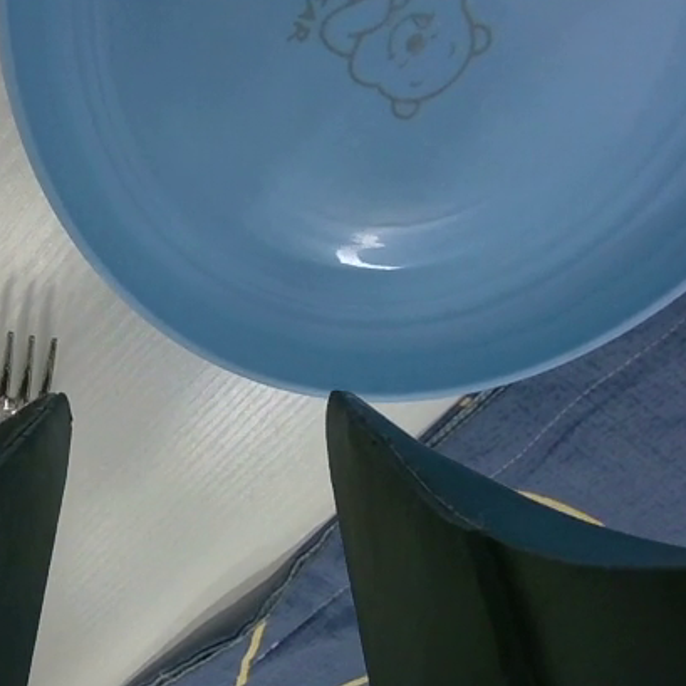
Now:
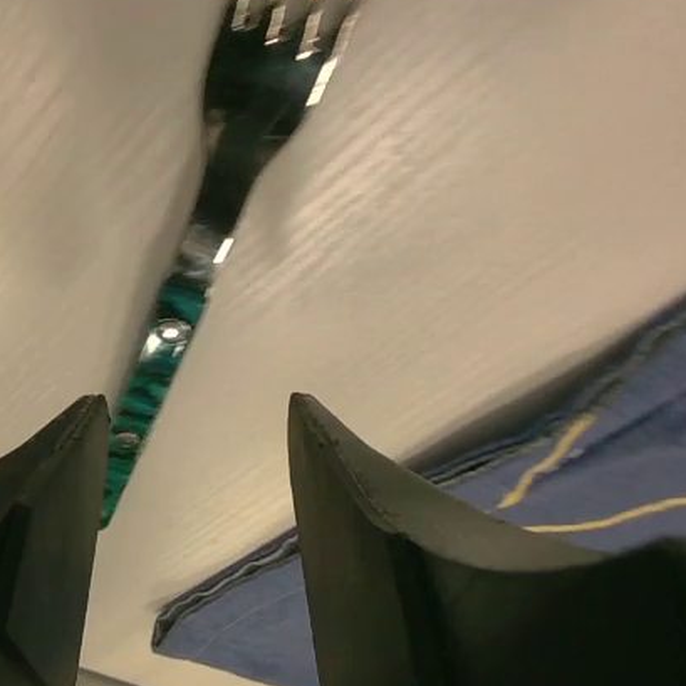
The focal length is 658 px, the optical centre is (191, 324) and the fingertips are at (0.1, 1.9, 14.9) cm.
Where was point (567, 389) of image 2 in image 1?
[256, 601]
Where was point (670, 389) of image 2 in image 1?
[319, 599]
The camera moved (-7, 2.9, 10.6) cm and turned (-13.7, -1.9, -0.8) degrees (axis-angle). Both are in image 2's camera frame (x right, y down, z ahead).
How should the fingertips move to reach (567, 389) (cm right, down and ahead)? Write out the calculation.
Match in image 1: (256, 601)
Lens distortion: small
Without the rotation = (256, 601) rotated by (13.7, 1.9, 0.8) degrees = (271, 431)
Parallax in x = 271 - 567 = -296 px
Pixels from centre = 271 - 191 = 80 px
Depth = (focal length · move right - pixels from centre · move ahead) / parallax = (658 · (-7) - 80 · 10.6) / (-296) = (-4606 - 848) / (-296) = -5454 / (-296) = 18.4 cm
Right of the camera ≈ 10.7 cm
Down from the camera ≈ 1.8 cm
Offset = (right, down, depth) - fingertips = (10.7, 1.8, 18.4) - (0.1, 1.9, 14.9) = (10.6, -0.1, 3.5) cm
Between the fingers? no
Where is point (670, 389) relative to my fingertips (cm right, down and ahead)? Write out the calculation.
Match in image 1: (319, 599)
Lens distortion: small
Without the rotation = (319, 599) rotated by (13.7, 1.9, 0.8) degrees = (330, 431)
Parallax in x = 330 - 670 = -340 px
Pixels from centre = 330 - 191 = 139 px
Depth = (focal length · move right - pixels from centre · move ahead) / parallax = (658 · (-7) - 139 · 10.6) / (-340) = (-4606 - 1473.4) / (-340) = -6079.4 / (-340) = 17.9 cm
Right of the camera ≈ 13.2 cm
Down from the camera ≈ 1.8 cm
Offset = (right, down, depth) - fingertips = (13.2, 1.8, 17.9) - (0.1, 1.9, 14.9) = (13.1, -0.1, 3.0) cm
Between the fingers? no
